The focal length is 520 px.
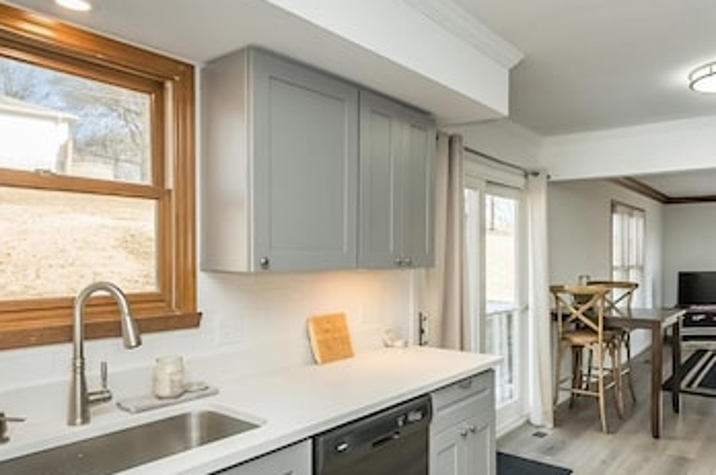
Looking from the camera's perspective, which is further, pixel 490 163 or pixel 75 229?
pixel 490 163

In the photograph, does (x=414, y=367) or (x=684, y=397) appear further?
(x=684, y=397)

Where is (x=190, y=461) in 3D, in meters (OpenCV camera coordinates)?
(-0.41, 0.56, 1.31)

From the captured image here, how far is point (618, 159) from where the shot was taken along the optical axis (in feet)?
13.7

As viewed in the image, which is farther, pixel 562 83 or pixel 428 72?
pixel 562 83

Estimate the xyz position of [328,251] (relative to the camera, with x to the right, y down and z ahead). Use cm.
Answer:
(-11, 6, 216)

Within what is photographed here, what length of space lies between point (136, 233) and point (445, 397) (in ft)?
4.60

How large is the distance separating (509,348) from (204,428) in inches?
122

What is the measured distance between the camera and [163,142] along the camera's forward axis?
2.10 m

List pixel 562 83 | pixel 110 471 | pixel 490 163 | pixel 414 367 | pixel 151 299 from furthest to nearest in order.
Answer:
1. pixel 490 163
2. pixel 562 83
3. pixel 414 367
4. pixel 151 299
5. pixel 110 471

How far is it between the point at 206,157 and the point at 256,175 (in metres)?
0.31

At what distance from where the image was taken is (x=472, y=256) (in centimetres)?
370

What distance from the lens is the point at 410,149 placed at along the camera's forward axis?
2.60 metres

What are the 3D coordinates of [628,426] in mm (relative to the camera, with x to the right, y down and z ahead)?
(2275, 1590, 4179)

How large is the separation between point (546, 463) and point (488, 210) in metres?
1.85

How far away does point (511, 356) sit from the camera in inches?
171

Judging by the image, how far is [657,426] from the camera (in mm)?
3871

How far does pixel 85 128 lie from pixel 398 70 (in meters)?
1.17

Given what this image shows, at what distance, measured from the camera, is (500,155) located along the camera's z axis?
3.93m

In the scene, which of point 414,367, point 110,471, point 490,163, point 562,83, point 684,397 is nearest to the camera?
point 110,471

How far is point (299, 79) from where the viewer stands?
6.81ft

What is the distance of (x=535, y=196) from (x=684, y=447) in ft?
7.32

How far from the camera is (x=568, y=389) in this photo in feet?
14.9
